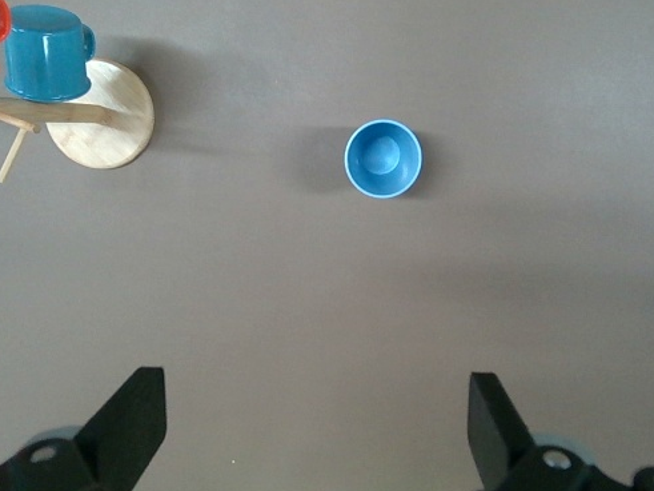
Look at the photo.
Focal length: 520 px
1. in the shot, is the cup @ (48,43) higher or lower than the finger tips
Higher
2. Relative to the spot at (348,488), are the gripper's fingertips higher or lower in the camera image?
Higher
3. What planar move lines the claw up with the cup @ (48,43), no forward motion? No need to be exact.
Left 26 centimeters, then up 18 centimeters
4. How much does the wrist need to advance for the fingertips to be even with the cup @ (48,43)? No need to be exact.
31 centimeters
